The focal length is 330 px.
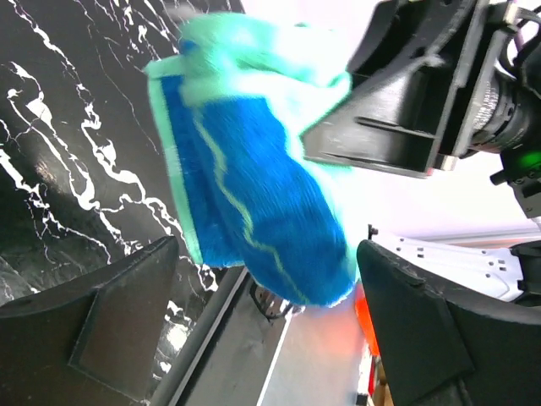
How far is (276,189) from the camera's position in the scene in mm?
135

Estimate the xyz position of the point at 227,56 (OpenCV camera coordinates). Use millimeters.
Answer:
(-16, -55, 120)

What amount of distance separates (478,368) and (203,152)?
11.2cm

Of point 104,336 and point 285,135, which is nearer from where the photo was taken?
point 104,336

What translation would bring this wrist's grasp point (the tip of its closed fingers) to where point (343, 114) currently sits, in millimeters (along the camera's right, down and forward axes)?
(35, -62, 4)

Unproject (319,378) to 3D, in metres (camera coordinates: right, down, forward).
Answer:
(0.090, 0.323, 0.613)

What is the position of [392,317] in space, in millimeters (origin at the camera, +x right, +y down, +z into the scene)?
(40, 37, 110)

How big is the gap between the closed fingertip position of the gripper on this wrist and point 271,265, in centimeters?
0.8

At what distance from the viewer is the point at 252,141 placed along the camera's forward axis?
0.130 metres

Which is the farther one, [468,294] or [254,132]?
[254,132]

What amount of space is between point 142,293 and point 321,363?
1.978 ft

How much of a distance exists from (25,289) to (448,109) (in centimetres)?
29.4

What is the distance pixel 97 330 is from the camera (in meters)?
0.082

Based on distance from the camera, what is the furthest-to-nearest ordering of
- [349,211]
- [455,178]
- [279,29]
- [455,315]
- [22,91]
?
[455,178]
[22,91]
[349,211]
[279,29]
[455,315]

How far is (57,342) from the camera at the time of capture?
0.066 metres

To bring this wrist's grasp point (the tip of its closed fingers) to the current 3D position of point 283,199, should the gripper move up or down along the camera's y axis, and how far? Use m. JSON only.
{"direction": "up", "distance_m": 0.022}

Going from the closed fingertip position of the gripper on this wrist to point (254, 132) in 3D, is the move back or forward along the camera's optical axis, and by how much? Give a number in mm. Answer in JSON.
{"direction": "back", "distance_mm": 20}

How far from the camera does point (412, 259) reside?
0.436 meters

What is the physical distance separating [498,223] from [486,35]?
0.720 meters

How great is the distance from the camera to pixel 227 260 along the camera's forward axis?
0.157 m

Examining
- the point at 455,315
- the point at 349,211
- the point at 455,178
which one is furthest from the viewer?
the point at 455,178

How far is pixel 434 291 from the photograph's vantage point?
0.088 metres

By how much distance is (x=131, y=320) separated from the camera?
0.332 feet

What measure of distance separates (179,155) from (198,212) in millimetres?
26

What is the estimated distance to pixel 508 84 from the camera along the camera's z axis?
20.0 cm

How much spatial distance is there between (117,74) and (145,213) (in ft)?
0.459
